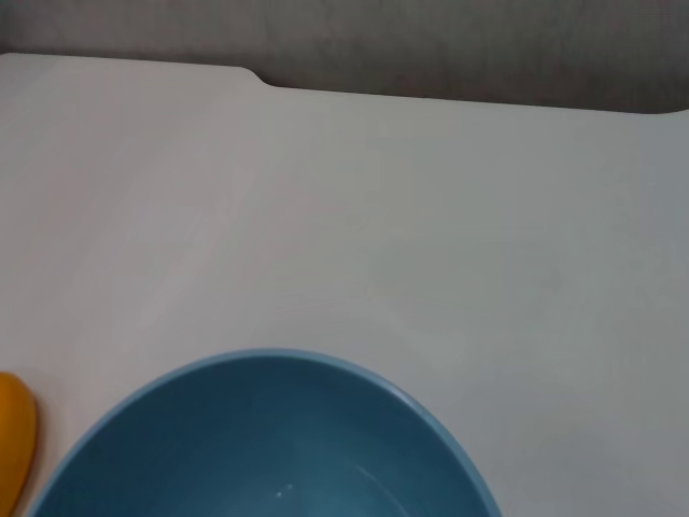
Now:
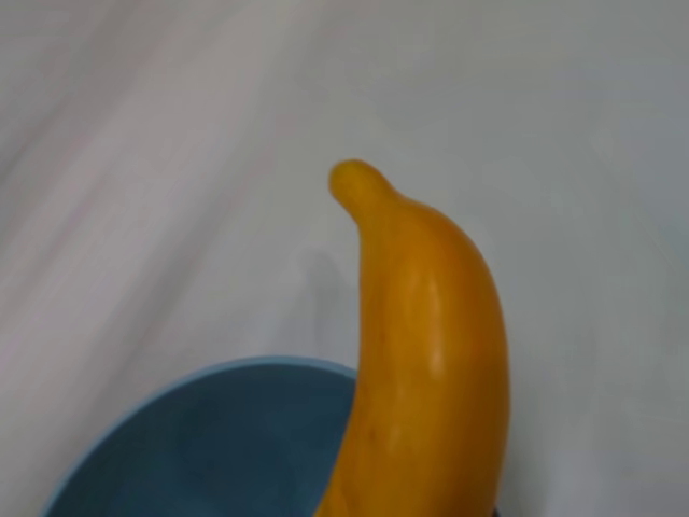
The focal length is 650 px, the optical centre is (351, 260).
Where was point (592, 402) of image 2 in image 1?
out of view
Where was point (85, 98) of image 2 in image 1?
[61, 276]
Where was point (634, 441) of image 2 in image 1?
out of view
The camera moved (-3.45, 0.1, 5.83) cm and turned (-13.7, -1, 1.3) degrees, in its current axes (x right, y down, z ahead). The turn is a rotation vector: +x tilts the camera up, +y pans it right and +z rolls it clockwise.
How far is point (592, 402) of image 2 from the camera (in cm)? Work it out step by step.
In image 1: out of view, so can't triangulate
Estimated depth: about 22.5 cm
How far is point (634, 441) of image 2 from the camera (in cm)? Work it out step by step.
In image 1: out of view, so can't triangulate
Estimated depth: about 21.7 cm
